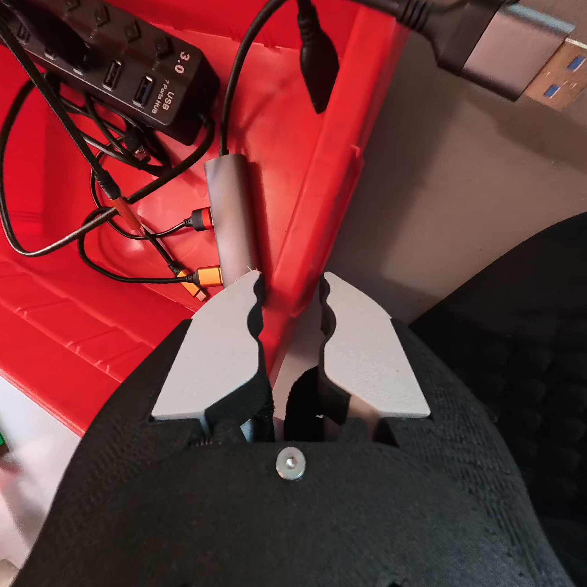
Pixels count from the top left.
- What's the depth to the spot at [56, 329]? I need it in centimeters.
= 15.5
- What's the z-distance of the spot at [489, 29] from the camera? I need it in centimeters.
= 7.0
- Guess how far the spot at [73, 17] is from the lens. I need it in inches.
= 5.6
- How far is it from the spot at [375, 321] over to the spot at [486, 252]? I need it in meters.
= 0.088
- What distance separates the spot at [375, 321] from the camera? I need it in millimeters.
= 92
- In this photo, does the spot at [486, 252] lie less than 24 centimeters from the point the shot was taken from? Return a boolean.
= true
